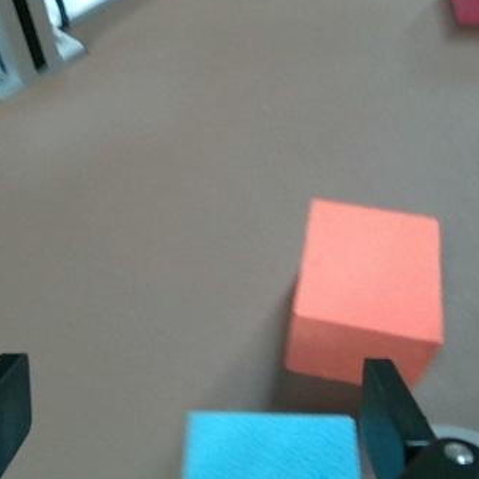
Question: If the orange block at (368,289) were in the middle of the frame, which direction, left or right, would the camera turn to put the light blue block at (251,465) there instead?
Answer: left

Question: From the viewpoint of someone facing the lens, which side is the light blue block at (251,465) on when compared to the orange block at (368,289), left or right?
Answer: right

